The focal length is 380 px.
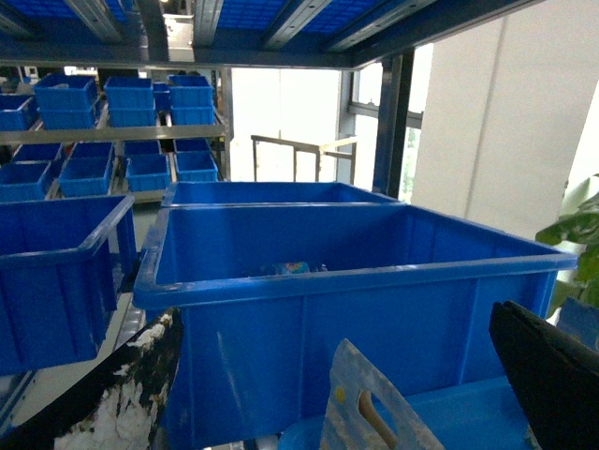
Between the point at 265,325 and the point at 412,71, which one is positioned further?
the point at 412,71

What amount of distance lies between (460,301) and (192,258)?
42.3 centimetres

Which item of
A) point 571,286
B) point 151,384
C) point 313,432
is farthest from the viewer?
point 571,286

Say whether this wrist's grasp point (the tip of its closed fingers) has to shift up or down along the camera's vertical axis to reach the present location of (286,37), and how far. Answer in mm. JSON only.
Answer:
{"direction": "up", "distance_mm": 393}

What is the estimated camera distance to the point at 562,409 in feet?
0.252

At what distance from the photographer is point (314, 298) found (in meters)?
0.333

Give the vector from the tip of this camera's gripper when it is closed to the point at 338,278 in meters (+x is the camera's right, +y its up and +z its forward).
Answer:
(0.017, -0.018, 0.233)

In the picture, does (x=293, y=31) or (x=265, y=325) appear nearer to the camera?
(x=265, y=325)

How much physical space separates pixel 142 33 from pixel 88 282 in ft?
1.639

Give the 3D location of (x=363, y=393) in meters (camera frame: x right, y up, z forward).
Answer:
(0.037, -0.110, 0.256)

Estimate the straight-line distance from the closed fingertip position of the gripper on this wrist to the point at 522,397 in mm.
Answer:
47

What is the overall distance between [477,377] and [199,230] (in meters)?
0.453

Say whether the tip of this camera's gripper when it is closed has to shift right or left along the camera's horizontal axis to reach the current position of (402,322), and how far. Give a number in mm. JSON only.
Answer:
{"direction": "right", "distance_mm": 85}

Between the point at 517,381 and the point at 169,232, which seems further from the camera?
the point at 169,232

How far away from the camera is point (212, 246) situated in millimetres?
632

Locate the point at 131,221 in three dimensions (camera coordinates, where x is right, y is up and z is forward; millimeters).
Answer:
(-395, 25, 831)

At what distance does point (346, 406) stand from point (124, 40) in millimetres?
771

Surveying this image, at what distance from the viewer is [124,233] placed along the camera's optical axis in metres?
0.786

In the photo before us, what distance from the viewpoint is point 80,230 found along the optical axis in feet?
2.670

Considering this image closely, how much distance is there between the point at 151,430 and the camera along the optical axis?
0.272 feet

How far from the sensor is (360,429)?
10.00 inches

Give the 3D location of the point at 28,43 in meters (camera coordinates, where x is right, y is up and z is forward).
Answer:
(-0.501, 0.338, 0.664)

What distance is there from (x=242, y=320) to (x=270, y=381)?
0.236 ft

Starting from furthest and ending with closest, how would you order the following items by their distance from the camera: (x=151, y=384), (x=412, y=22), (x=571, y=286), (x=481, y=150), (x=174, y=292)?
(x=481, y=150)
(x=571, y=286)
(x=412, y=22)
(x=174, y=292)
(x=151, y=384)

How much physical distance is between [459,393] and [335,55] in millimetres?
726

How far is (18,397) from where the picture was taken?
1.641 feet

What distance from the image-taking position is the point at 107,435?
0.068 meters
